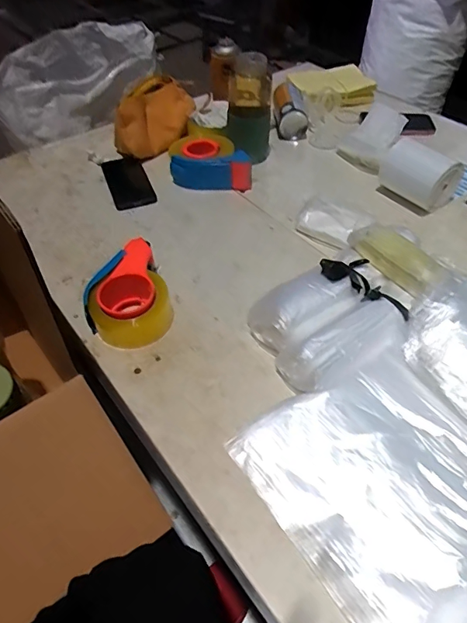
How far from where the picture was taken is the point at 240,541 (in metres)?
0.451

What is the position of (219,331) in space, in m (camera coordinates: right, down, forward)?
(-0.021, 0.029, 0.636)

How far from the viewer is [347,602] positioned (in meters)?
0.406

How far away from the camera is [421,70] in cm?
195.8

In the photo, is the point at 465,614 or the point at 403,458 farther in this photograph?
the point at 403,458

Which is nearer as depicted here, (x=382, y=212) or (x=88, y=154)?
(x=382, y=212)

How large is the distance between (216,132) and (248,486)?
2.432 feet

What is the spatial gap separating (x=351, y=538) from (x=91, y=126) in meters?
0.994

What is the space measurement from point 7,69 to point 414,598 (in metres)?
1.178

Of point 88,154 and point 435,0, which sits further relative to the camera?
point 435,0

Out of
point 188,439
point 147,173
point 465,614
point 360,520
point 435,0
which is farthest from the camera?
point 435,0

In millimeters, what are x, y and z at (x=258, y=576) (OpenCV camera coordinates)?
(25, 259, 432)

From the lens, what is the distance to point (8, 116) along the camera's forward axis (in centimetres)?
89.6

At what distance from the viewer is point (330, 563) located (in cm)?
42.8

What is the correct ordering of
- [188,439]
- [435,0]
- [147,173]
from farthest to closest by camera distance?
[435,0] > [147,173] > [188,439]

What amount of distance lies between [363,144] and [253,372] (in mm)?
586

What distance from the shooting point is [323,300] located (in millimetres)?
607

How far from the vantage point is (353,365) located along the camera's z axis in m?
0.549

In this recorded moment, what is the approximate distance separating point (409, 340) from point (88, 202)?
62.0 centimetres

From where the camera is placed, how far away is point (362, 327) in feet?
1.936

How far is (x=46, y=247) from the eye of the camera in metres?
0.770

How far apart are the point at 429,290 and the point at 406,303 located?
34 mm

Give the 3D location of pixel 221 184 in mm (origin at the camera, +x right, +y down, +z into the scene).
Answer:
(-24, -246, 877)
